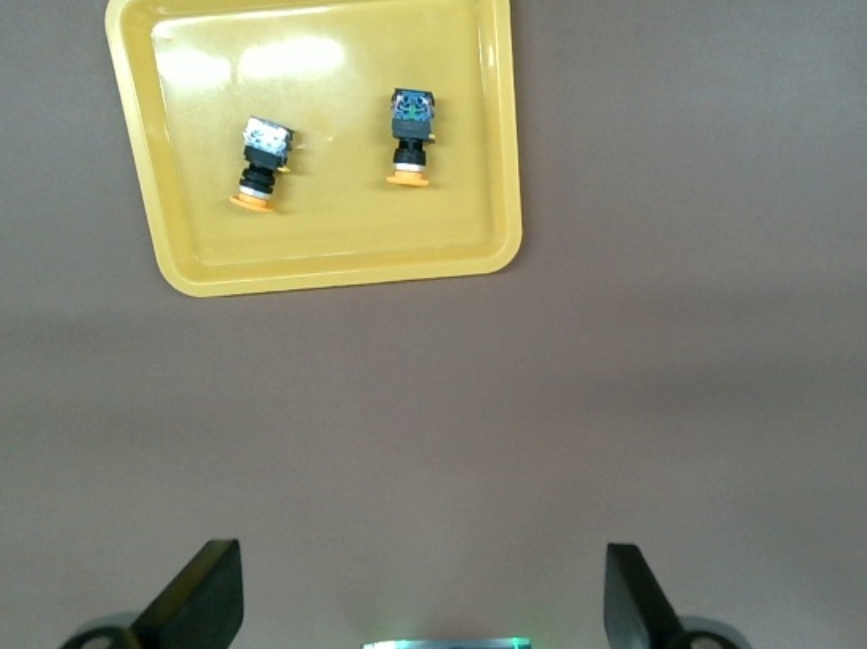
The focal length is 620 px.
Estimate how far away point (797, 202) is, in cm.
58.5
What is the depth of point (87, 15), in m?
0.53
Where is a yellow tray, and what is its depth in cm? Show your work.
Position in the image: (304, 48)
Edge pixels: (131, 141), (514, 109)
Apparent size = sqrt((514 - 131)**2 + (141 - 109)**2) = 384 px
True size ~ 33.4 cm
Distance from the camera = focal length * true size / apparent size = 620 * 33.4 / 384 = 53.9 cm
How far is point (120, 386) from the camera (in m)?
0.62
